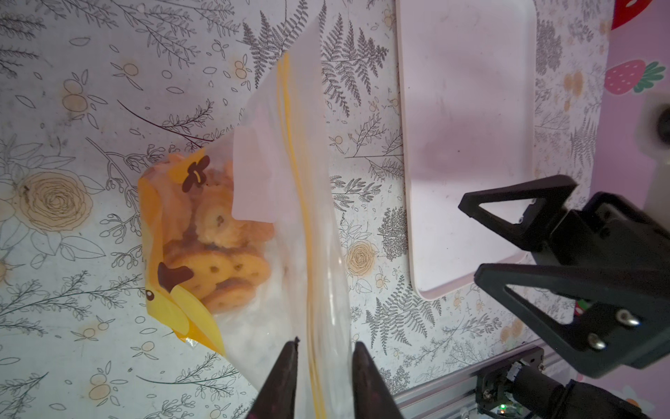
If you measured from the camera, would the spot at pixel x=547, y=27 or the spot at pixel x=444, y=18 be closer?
spot at pixel x=444, y=18
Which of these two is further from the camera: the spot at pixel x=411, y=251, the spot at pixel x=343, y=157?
spot at pixel x=411, y=251
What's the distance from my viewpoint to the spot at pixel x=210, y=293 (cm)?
15.8
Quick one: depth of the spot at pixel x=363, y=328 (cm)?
28.4
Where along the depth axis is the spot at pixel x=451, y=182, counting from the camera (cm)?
32.2
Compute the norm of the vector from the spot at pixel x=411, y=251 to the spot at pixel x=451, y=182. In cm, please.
11.2
